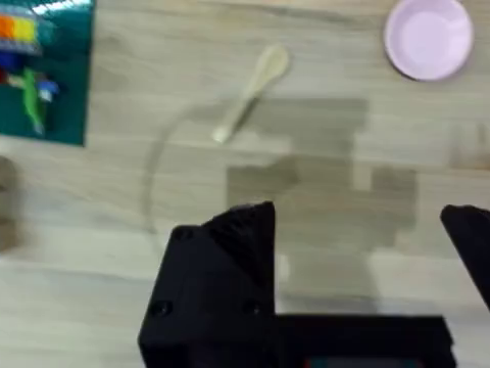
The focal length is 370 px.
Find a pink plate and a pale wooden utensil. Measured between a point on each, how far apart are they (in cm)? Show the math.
Pink plate: at (429, 29), depth ≈ 34.9 cm
Pale wooden utensil: at (273, 64), depth ≈ 35.9 cm
Difference in the image plane ≈ 15.0 cm
Depth difference = 35.9 − 34.9 = 1.0 cm
Distance = √(difference in the image plane² + depth difference²) = √(15.0² + 1.0²) = 15.0 cm
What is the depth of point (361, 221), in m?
0.37
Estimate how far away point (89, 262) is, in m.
0.38
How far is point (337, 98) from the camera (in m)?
0.36
